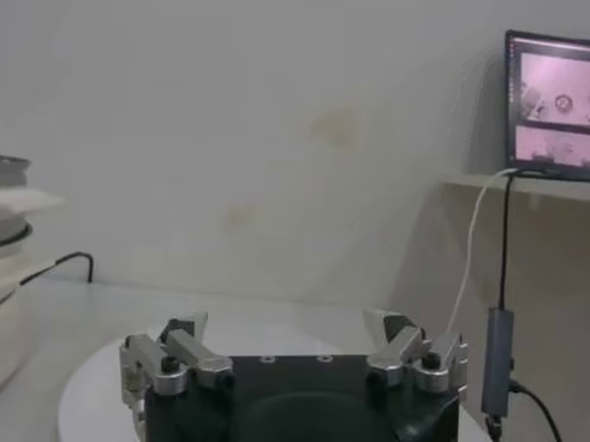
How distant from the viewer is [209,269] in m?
0.703

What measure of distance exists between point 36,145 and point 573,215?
2.994 feet

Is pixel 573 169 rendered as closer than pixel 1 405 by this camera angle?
No

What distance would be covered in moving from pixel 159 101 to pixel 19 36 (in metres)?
0.238

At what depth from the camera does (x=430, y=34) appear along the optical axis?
2.246 ft

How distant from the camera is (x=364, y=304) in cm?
74.8

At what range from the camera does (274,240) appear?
70.8cm

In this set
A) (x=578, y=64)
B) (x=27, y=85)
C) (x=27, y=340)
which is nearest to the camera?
(x=27, y=340)

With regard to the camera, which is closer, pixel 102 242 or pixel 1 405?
pixel 1 405

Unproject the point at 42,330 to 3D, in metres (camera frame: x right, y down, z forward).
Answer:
(-0.328, 0.143, 0.492)

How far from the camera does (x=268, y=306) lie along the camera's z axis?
0.683 meters

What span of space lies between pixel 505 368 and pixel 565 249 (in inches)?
14.19

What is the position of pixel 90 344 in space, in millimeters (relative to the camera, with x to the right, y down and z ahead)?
(-254, 153, 475)

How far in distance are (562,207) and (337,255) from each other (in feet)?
1.270

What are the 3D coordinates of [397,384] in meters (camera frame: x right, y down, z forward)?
(0.037, 0.061, 0.149)

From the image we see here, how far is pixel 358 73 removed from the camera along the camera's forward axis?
680 millimetres

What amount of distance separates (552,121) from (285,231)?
480 millimetres

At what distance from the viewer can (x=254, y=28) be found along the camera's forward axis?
2.138 ft

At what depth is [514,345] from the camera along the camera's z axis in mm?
730

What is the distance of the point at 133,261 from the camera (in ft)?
2.247

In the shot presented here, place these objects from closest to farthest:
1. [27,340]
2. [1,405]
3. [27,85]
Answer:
1. [1,405]
2. [27,340]
3. [27,85]

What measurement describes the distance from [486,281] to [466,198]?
0.496 ft

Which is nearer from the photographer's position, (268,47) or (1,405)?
(1,405)
